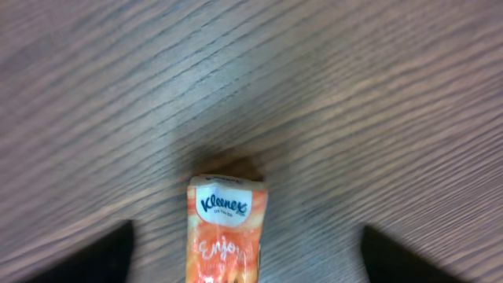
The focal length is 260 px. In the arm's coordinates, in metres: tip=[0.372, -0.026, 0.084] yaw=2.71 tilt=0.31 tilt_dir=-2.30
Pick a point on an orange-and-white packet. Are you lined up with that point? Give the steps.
Orange-and-white packet: at (225, 199)
Where the gripper would land: (239, 181)
Offset right in the picture ≈ -0.008 m
Offset up in the picture ≈ -0.009 m
Picture right, in the arm's axes = (cos(yaw), sin(yaw)) = (cos(2.71), sin(2.71)) = (-0.908, 0.418)
Picture up, in the arm's axes = (-sin(yaw), cos(yaw)) = (-0.418, -0.908)
Move = offset right × picture right + offset up × picture up = -0.008 × (-0.908, 0.418) + (-0.009) × (-0.418, -0.908) = (0.011, 0.005) m
Goal = tip + move = (0.372, -0.026) + (0.011, 0.005) = (0.383, -0.021) m
Distance to move = √(0.011² + 0.005²) = 0.012 m
Lined up (within 0.02 m)? 0.012 < 0.02, so yes
